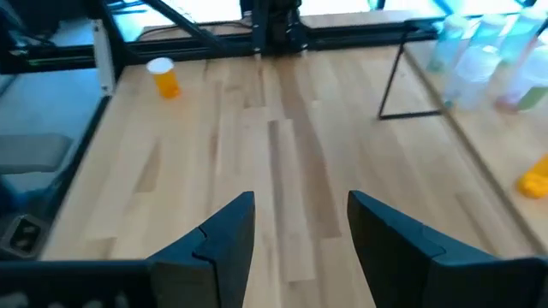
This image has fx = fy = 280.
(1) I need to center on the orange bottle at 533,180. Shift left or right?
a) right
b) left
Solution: a) right
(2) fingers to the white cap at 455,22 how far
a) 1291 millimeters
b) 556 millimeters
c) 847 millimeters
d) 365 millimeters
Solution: d) 365 millimeters
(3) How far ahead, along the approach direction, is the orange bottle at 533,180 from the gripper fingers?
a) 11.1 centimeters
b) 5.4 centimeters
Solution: a) 11.1 centimeters
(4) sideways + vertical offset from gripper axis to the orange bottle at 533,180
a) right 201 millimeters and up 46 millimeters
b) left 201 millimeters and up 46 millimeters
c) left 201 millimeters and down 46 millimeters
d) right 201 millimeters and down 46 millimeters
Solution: d) right 201 millimeters and down 46 millimeters
